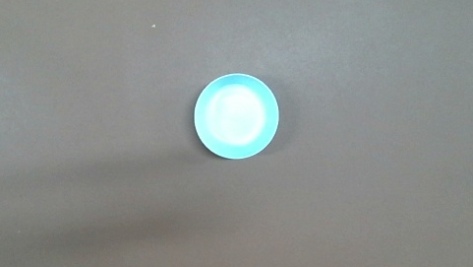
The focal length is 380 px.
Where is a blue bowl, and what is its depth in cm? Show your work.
Position in the image: (236, 114)
Opposite edges: (206, 147), (267, 85)
Size in the image = sqrt((267 - 206)^2 + (147 - 85)^2) = 87 px
Actual size: about 12.8 cm
Depth = focal length * actual size / size in the image = 380 * 12.8 / 87 = 55.9 cm
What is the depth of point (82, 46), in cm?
56.9
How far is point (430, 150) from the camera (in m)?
0.588
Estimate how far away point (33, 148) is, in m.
0.598
